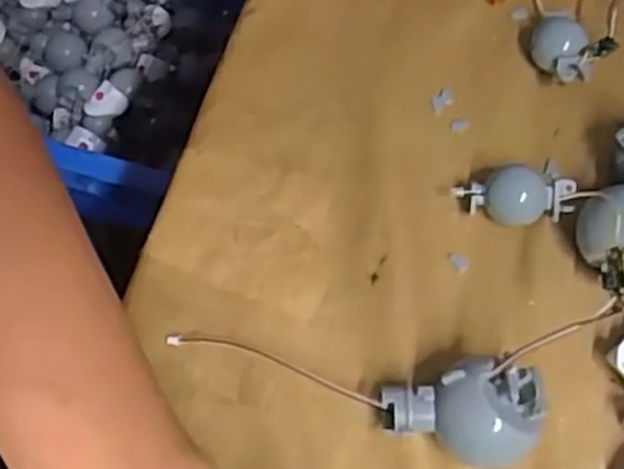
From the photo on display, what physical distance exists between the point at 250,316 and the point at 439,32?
0.554ft

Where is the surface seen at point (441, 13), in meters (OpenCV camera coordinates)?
(0.062, -0.107, 0.407)

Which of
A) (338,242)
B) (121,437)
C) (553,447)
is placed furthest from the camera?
(338,242)

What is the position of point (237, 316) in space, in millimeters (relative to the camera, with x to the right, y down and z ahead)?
(-28, 30, 328)

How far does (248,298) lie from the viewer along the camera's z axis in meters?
0.333

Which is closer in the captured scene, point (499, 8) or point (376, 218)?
point (376, 218)

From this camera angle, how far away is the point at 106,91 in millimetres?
701

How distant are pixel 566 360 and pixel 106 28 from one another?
560mm

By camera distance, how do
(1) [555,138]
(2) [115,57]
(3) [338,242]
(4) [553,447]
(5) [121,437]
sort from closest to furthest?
(5) [121,437] → (4) [553,447] → (3) [338,242] → (1) [555,138] → (2) [115,57]

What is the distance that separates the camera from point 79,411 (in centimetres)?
23.6

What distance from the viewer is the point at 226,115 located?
14.53 inches

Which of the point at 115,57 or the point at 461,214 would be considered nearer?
the point at 461,214

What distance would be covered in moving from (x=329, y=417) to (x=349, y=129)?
12.5 centimetres

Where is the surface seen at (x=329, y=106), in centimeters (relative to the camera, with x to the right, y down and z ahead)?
(0.8, -5.7, 37.7)

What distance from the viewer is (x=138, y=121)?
718 millimetres

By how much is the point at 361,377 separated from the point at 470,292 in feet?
0.188

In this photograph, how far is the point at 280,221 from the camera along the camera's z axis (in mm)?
349

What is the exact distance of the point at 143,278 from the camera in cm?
33.4

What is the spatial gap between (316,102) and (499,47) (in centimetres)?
9.7

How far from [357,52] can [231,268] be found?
121 millimetres

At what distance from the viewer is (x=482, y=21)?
41.0 centimetres

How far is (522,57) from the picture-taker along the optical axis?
0.401 meters

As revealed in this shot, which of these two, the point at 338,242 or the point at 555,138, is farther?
the point at 555,138
